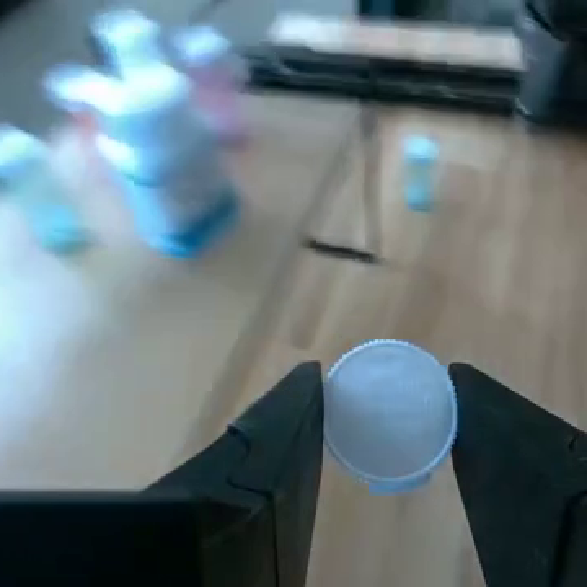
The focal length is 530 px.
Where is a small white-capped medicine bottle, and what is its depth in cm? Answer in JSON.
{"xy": [388, 413], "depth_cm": 9.7}
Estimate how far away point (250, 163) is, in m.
0.321
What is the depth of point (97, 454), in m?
0.215
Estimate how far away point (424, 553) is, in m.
0.318
